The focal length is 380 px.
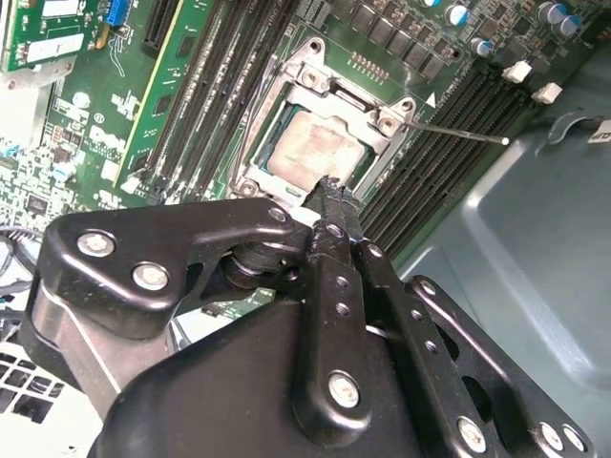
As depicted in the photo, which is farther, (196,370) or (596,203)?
(596,203)

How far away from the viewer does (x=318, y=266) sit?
0.310ft

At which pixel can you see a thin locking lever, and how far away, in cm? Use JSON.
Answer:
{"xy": [457, 132], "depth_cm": 19.9}

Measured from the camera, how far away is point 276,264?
110mm

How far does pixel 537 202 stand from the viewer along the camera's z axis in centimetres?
18.1

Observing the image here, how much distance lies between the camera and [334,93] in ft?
0.627

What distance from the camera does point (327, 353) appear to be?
68 mm

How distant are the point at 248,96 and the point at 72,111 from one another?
0.095 metres

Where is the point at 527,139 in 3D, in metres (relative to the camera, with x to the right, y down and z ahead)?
(0.121, -0.048, 0.204)

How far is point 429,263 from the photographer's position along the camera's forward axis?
0.759 ft

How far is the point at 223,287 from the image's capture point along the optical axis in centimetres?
10.5

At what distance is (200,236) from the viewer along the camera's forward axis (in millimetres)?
87

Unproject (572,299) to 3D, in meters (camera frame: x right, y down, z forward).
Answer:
(0.104, 0.028, 0.145)

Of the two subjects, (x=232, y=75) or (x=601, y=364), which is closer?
(x=601, y=364)

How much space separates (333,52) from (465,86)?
69 mm

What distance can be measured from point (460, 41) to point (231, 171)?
0.443ft

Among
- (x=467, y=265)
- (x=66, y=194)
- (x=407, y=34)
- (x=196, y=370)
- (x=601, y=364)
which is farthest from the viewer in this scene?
(x=66, y=194)

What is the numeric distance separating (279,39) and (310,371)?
6.37 inches
